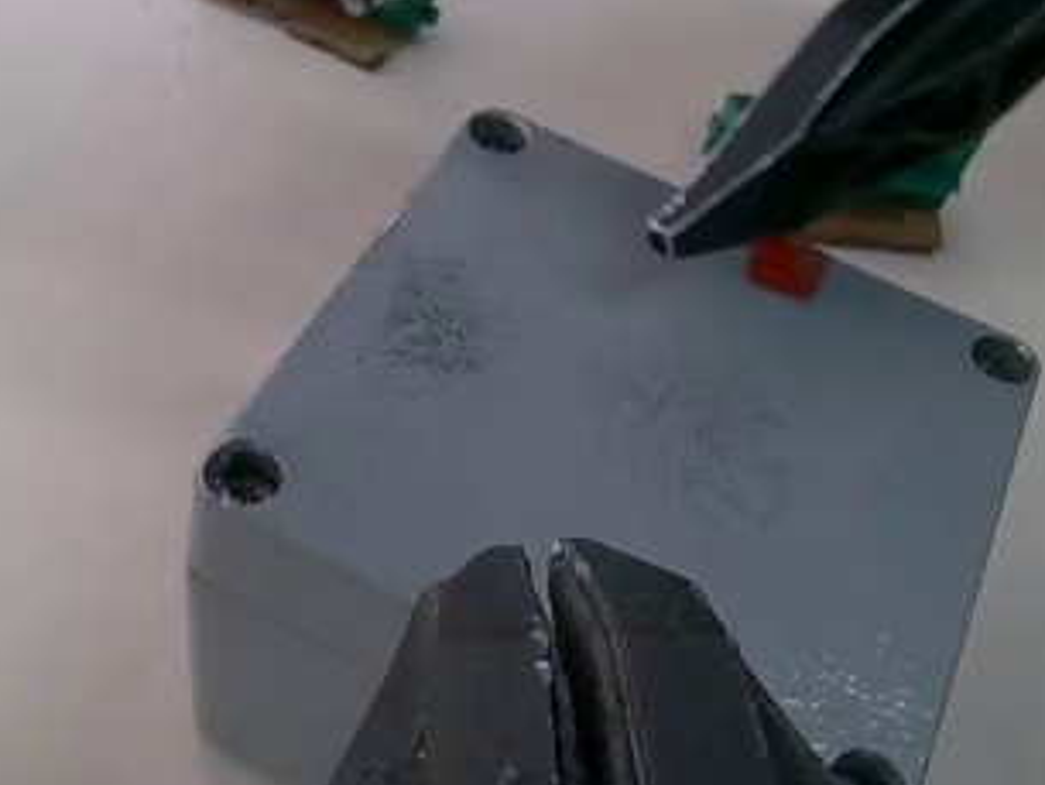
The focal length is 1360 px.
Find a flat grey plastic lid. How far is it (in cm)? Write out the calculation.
Position in the image: (635, 399)
Edge pixels: (326, 304), (978, 583)
Size in pixels = √((978 - 326)² + (583 - 304)²) = 709 px
Actual size ≈ 6.8 cm
Distance from the camera = focal length · actual size / size in pixels = 1360 · 6.8 / 709 = 13.0 cm
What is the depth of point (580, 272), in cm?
14.0
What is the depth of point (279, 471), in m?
0.12
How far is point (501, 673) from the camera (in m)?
0.07
